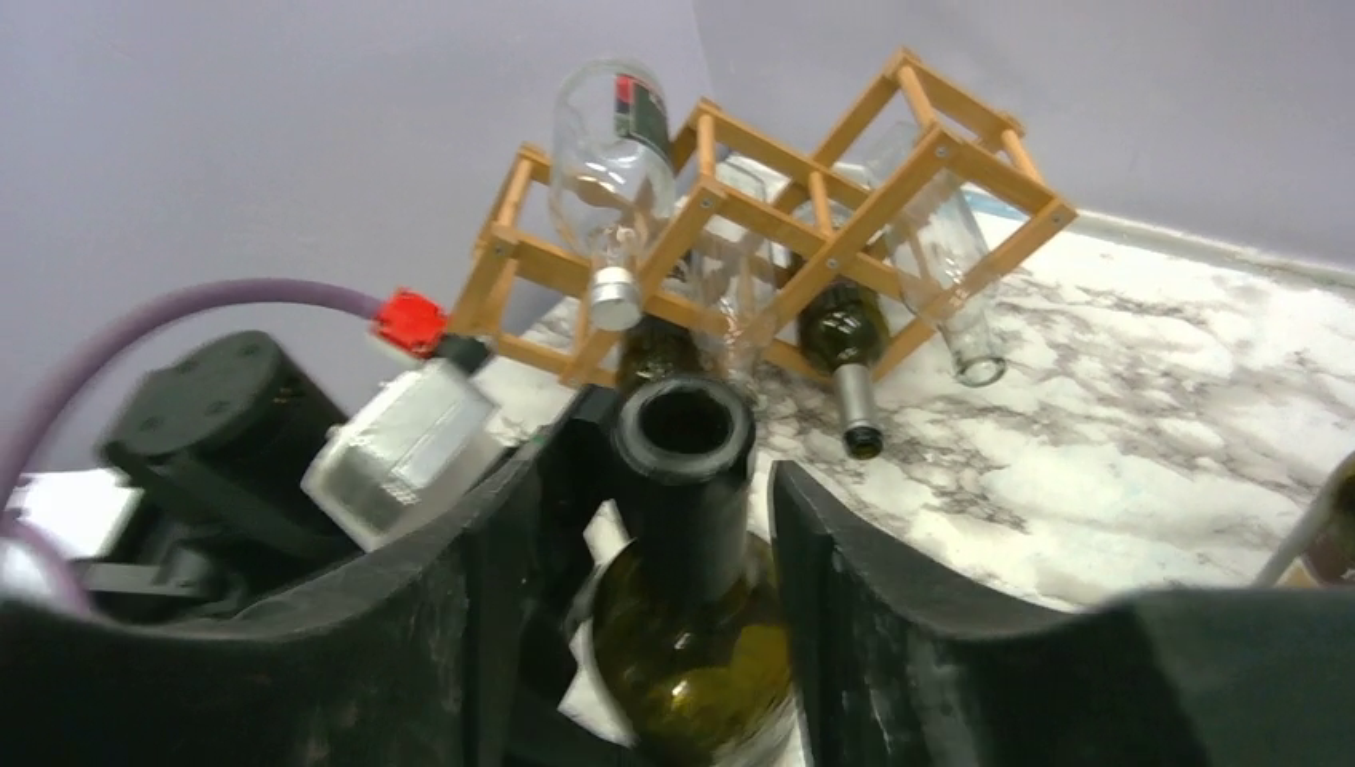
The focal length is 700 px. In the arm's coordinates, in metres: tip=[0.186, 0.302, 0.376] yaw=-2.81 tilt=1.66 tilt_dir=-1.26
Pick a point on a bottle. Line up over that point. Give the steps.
Bottle: at (689, 622)
Going straight down, the gripper lands: below the picture
Offset right in the picture ≈ -0.013 m
Offset up in the picture ≈ 0.001 m
Picture right, in the arm's axes = (cos(yaw), sin(yaw)) = (cos(-2.81), sin(-2.81)) = (-0.946, -0.326)
Picture up, in the arm's axes = (-sin(yaw), cos(yaw)) = (0.326, -0.946)
Move = offset right × picture right + offset up × picture up = -0.013 × (-0.946, -0.326) + 0.001 × (0.326, -0.946) = (0.013, 0.003) m
New position = tip + move = (0.186, 0.302) + (0.013, 0.003) = (0.199, 0.305) m
Length of the move = √(0.013² + 0.003²) = 0.013 m
Lined up already (within 0.02 m)? 0.013 < 0.02, so yes
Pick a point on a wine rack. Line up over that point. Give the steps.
Wine rack: at (854, 254)
Going straight down, the gripper lands: below the picture
Offset right in the picture ≈ 0.078 m
Offset up in the picture ≈ 0.323 m
Picture right, in the arm's axes = (cos(yaw), sin(yaw)) = (cos(-2.81), sin(-2.81)) = (-0.946, -0.326)
Picture up, in the arm's axes = (-sin(yaw), cos(yaw)) = (0.326, -0.946)
Move = offset right × picture right + offset up × picture up = 0.078 × (-0.946, -0.326) + 0.323 × (0.326, -0.946) = (0.032, -0.331) m
New position = tip + move = (0.186, 0.302) + (0.032, -0.331) = (0.218, -0.029) m
Length of the move = √(0.032² + (-0.331)²) = 0.333 m
Lined up already (within 0.02 m)? 0.333 ≥ 0.02, so no
